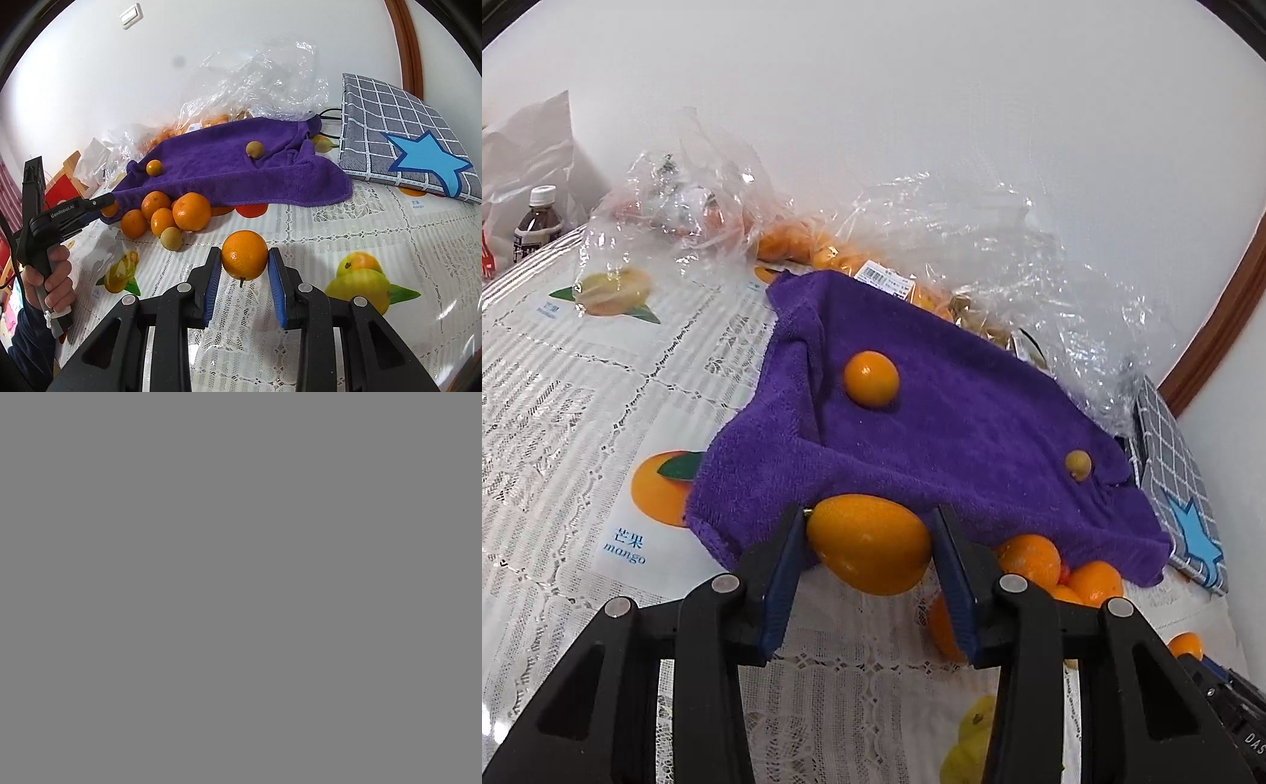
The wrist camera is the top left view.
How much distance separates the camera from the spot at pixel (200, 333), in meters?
0.113 m
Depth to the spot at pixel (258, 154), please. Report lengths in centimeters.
26.6 cm
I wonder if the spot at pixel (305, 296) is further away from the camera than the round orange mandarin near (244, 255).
No
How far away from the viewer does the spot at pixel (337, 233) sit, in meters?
0.151 m
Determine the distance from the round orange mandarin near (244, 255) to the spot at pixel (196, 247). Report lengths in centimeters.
9.1 cm
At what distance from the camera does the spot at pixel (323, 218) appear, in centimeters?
16.9 cm
